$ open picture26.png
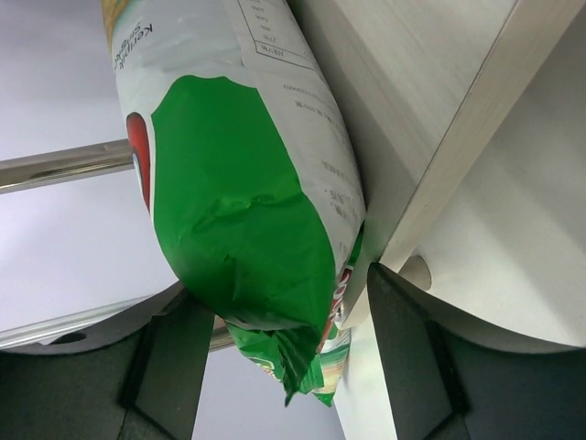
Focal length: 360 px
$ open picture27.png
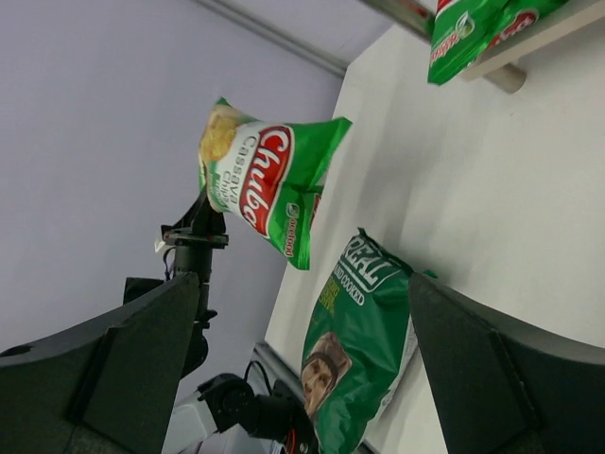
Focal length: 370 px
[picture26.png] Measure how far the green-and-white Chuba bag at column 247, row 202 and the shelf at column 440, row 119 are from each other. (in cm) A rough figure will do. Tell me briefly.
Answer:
About 5 centimetres.
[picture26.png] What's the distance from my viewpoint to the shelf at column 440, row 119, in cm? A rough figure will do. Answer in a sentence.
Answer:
I'd estimate 9 centimetres.
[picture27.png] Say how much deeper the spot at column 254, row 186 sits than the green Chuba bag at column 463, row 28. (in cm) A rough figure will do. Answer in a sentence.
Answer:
The spot at column 254, row 186 sits 11 centimetres further back.
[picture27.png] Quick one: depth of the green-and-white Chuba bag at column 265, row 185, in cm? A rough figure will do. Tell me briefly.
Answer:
Roughly 39 centimetres from the viewpoint.
